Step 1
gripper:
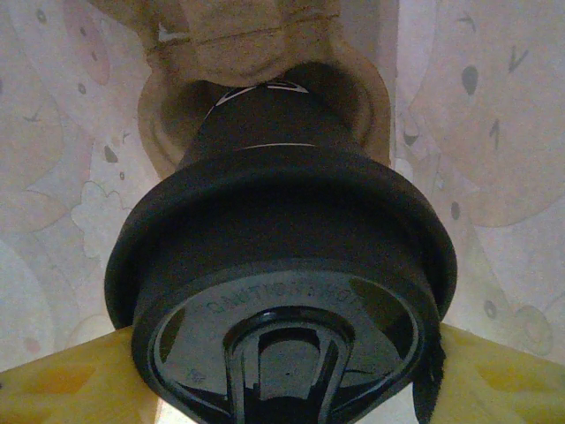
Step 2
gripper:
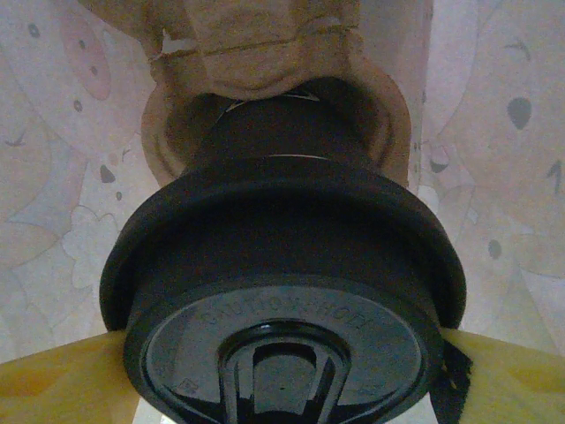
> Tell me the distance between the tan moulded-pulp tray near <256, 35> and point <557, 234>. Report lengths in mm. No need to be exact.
96
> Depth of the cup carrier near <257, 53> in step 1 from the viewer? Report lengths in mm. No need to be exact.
125
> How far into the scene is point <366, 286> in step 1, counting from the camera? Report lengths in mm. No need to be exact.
67
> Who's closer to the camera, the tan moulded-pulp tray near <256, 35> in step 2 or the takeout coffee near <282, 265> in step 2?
takeout coffee
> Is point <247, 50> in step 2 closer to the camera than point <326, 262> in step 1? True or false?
false
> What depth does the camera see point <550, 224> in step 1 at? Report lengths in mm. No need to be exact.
71
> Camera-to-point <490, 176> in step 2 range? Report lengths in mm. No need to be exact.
92
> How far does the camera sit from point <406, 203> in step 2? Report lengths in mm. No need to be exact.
71
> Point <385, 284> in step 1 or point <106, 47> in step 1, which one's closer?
point <385, 284> in step 1
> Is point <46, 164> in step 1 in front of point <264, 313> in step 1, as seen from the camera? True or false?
false
